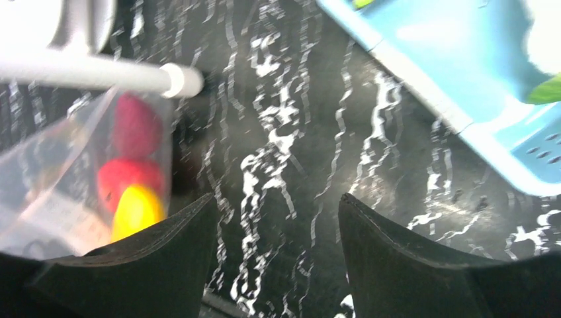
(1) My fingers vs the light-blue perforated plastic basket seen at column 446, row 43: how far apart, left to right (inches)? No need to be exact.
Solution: Seen from the wrist camera, the light-blue perforated plastic basket seen at column 446, row 43 is offset from the fingertips by 6 inches to the right.
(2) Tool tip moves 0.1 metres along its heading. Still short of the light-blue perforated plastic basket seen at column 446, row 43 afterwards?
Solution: yes
